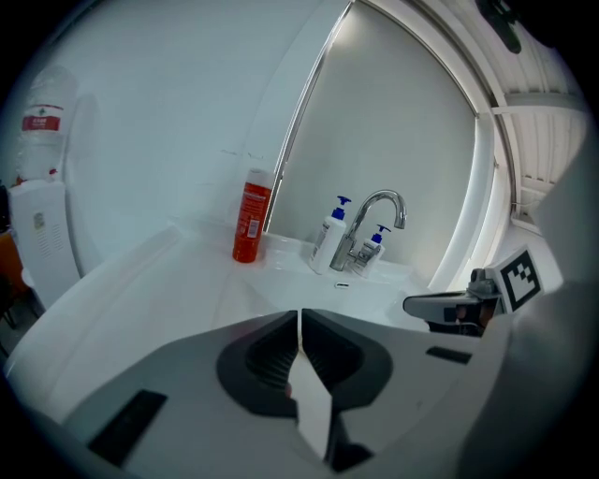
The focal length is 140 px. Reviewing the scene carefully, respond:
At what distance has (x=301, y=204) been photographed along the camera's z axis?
555 millimetres

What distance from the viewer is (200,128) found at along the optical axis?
26.9 cm

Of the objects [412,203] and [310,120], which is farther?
[412,203]

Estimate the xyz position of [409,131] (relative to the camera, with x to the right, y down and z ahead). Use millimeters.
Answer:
(593, -589, 535)

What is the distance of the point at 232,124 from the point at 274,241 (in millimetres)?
341

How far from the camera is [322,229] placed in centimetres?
35.2

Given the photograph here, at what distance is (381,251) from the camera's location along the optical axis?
40.2 centimetres

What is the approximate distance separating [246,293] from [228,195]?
25.6 cm

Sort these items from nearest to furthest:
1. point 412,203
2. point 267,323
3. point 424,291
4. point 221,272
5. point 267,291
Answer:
point 267,323, point 221,272, point 267,291, point 424,291, point 412,203

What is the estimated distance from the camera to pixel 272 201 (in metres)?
0.533

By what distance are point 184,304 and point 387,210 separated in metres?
0.828

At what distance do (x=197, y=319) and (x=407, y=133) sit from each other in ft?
3.476

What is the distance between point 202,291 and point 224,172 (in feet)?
0.962

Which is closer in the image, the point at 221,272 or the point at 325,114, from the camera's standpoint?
the point at 221,272

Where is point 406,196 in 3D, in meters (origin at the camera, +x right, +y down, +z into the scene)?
(0.593, -0.241, 0.659)

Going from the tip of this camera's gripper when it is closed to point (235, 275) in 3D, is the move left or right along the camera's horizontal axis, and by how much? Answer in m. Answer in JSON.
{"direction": "left", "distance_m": 0.142}

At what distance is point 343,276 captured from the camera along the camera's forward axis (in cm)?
40.0

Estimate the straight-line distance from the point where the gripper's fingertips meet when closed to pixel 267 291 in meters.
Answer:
0.235

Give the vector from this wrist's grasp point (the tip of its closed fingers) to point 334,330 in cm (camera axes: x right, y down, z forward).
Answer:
(1.1, -0.3, -4.0)

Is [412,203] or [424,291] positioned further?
[412,203]

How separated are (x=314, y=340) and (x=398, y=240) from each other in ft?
2.881

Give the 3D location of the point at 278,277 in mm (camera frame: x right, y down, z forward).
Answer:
(-50, 88, 324)

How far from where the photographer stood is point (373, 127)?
1.641 feet

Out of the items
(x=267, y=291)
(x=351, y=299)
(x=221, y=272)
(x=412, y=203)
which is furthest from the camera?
(x=412, y=203)

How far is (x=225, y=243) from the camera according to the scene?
347 millimetres

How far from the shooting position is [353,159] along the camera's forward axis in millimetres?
534

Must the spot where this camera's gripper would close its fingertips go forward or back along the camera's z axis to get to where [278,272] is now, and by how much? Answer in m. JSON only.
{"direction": "forward", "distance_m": 0.213}
